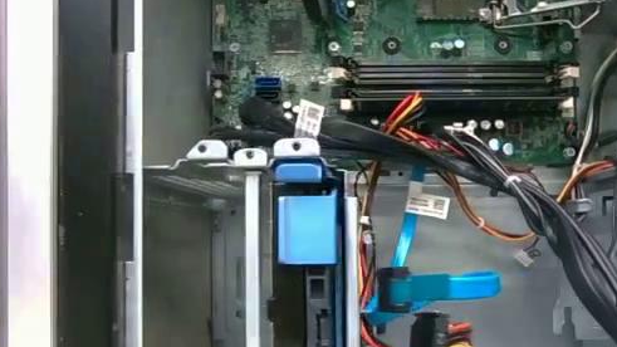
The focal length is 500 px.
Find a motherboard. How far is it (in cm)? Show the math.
Position in the image: (347, 14)
Opposite edges: (214, 39), (574, 39)
Span in pixels = 574 − 214 = 360 px
True span ≈ 24.6 cm
Distance = focal length × true span / span in pixels = 500 × 24.6 / 360 = 34.2 cm
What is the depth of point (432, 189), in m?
0.311
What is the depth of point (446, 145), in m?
0.283
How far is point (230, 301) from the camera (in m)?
0.345
